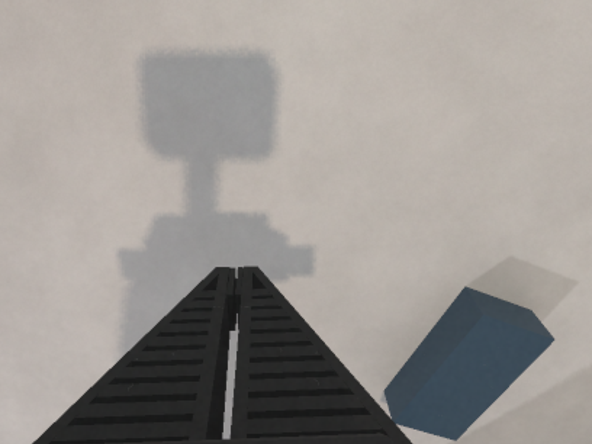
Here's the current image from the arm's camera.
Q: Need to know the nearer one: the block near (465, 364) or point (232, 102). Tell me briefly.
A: It looks like point (232, 102) is nearer.
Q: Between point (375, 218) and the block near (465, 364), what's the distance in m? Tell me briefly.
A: I'd say 0.110 metres.
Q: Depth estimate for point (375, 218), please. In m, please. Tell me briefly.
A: It's 0.240 metres away.
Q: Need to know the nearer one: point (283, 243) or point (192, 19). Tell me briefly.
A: Point (192, 19), by the look of it.
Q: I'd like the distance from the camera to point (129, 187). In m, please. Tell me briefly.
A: Looks like 0.224 metres.
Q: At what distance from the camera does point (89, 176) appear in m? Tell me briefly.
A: 0.219 metres from the camera.
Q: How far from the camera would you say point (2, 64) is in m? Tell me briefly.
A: The camera is 0.189 metres from point (2, 64).
